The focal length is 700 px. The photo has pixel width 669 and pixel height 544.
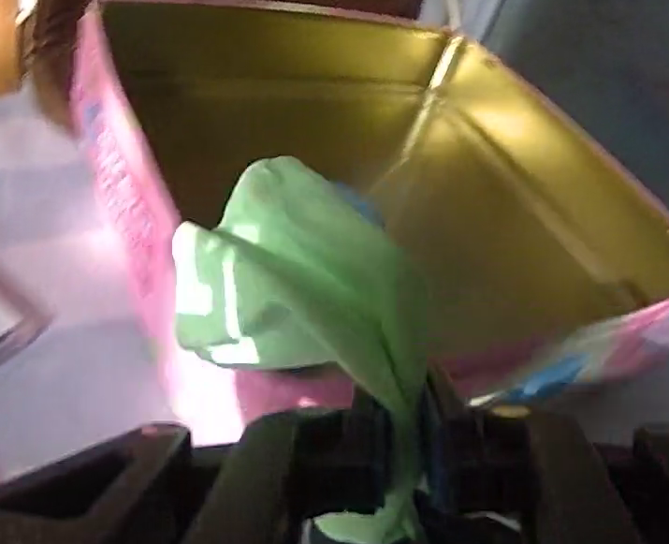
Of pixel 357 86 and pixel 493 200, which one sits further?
pixel 357 86

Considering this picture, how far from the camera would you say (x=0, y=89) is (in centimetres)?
43.8

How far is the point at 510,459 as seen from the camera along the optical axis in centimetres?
9.9

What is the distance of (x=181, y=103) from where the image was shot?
0.454 m

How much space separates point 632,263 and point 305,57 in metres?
0.274

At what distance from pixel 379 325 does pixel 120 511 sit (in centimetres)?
7.7

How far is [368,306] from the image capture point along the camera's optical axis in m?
0.143

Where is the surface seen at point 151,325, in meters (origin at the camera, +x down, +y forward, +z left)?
(0.023, 0.293, 0.079)

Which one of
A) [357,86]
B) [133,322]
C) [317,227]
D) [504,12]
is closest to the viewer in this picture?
[317,227]

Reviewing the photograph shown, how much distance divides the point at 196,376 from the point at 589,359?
0.587 feet

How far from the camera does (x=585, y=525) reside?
0.231 ft

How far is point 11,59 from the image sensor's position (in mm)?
440

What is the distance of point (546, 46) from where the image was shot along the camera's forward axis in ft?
1.935

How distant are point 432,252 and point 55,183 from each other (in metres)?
0.228

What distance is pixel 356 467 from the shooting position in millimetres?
103

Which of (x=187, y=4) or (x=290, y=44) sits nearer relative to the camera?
(x=187, y=4)

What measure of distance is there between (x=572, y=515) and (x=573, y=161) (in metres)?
0.425

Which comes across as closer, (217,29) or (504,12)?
(217,29)

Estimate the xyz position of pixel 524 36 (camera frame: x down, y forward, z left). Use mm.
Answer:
(-219, 606, -174)

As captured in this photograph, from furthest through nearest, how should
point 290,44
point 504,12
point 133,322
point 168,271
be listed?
point 504,12, point 290,44, point 133,322, point 168,271

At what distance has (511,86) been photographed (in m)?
0.501

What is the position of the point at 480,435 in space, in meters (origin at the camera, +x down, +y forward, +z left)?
(0.026, 0.106, -0.022)

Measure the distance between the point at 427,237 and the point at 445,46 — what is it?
0.193 metres
